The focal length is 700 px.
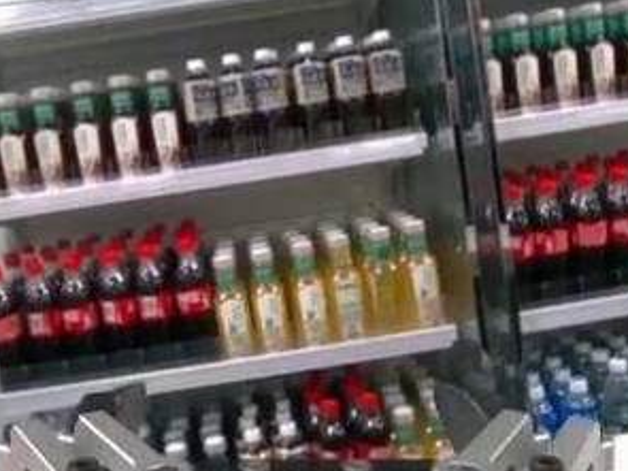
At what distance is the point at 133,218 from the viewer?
1.55m

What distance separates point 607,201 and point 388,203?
441 millimetres

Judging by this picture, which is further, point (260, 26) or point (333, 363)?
point (260, 26)

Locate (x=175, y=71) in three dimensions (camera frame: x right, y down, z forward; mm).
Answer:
(-267, -314, 1312)

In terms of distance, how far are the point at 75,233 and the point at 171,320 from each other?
418 millimetres

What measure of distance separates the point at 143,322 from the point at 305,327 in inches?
11.87

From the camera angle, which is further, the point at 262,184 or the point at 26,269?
the point at 262,184

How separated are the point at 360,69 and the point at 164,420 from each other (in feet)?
2.66

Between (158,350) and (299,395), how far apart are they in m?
0.33

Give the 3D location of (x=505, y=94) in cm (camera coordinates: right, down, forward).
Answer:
(36.4, -27.0, 137.0)

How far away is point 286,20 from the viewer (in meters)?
1.52

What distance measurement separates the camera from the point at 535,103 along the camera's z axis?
1.37 metres

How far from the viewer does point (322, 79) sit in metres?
1.31

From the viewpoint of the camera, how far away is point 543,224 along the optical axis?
4.481 feet

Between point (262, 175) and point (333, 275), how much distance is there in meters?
0.23

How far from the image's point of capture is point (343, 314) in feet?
4.32

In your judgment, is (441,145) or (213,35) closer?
(441,145)

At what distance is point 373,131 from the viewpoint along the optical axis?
1357 millimetres

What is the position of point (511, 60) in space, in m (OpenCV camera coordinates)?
(0.373, -0.332, 1.353)

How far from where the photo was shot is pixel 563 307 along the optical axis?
132.5 centimetres

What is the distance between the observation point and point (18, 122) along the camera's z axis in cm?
126.7
